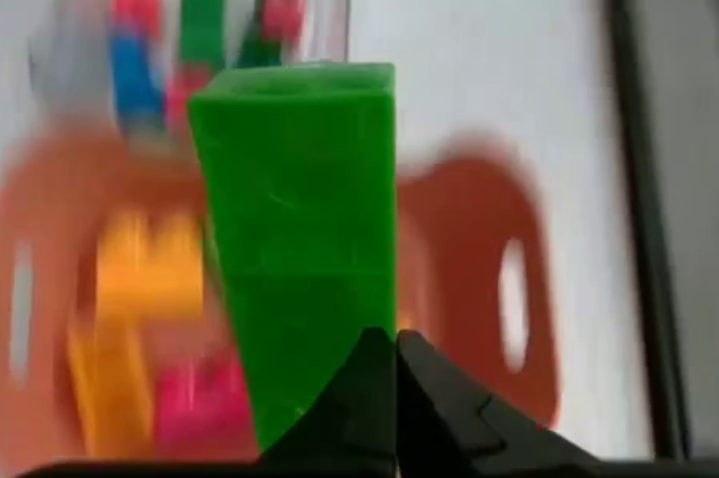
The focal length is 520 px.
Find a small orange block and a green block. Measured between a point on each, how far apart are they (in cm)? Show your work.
Small orange block: at (104, 348), depth ≈ 29.4 cm
Green block: at (291, 123), depth ≈ 9.0 cm
Offset across the image ≈ 14.3 cm
Depth offset = 29.4 - 9.0 = 20.4 cm
Total distance = √(offset across the image² + depth offset²) = √(14.3² + 20.4²) = 24.9 cm
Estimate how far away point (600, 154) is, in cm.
44.2
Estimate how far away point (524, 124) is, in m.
0.430
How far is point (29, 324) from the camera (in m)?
0.260
